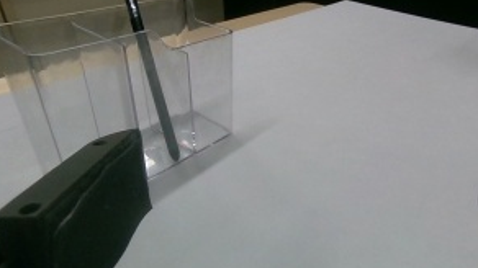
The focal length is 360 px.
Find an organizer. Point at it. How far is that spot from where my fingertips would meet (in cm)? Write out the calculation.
Where the fingertips would meet: pixel (307, 142), depth ≈ 11.4 cm
Organizer: pixel (77, 82), depth ≈ 18.1 cm
Forward = object depth - fingertip depth = 18.1 - 11.4 = 6.7 cm
Right of the fingertips ≈ -11.2 cm
Down from the fingertips ≈ -2.6 cm
Total distance = √(forward² + right² + down²) = √(6.7² + (-11.2)² + (-2.6)²) = 13.3 cm
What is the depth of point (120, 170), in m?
0.079
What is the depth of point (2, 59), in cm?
19.3
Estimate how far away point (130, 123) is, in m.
0.212
